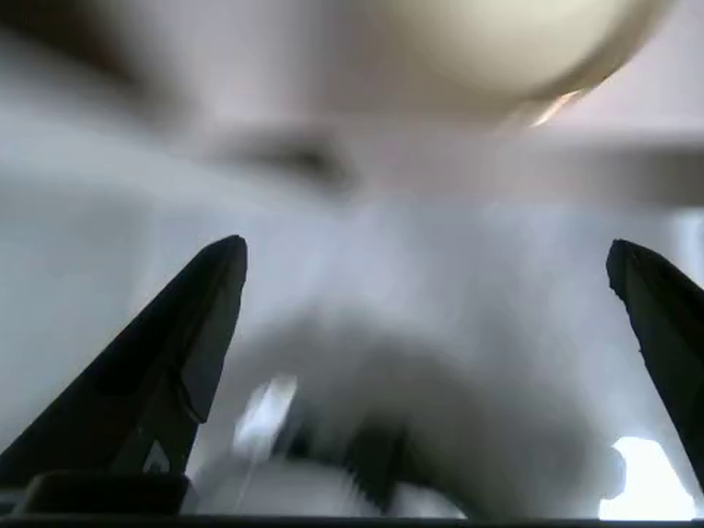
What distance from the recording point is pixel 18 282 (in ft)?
2.19

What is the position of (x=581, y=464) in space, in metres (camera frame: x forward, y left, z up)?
(0.605, -0.301, -0.263)

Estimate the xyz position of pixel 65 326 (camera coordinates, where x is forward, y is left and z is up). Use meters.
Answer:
(0.737, 0.413, -0.090)

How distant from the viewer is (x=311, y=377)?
76.0 cm

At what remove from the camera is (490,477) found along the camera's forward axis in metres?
0.65

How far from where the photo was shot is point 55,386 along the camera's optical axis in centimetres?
73.6

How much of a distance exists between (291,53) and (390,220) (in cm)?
41.6

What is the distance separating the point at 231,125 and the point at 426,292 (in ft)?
1.41

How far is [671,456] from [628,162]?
14.85 inches

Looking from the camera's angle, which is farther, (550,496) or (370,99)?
(550,496)

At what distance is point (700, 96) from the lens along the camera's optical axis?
8.82 inches

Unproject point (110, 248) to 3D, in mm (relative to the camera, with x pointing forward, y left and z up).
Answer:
(792, 376, 24)

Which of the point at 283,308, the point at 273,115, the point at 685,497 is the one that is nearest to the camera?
the point at 273,115

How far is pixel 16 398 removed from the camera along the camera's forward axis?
687 millimetres

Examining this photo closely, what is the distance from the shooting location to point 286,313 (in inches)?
30.48

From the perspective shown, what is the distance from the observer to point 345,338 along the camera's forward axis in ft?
2.42

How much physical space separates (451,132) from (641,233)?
17.28 inches

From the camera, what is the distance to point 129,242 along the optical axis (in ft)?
2.70

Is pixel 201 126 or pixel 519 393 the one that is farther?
pixel 519 393

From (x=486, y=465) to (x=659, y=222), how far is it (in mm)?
398

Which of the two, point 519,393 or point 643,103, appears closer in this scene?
point 643,103

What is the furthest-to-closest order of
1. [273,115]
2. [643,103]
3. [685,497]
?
[685,497]
[273,115]
[643,103]

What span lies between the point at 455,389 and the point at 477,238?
0.707ft
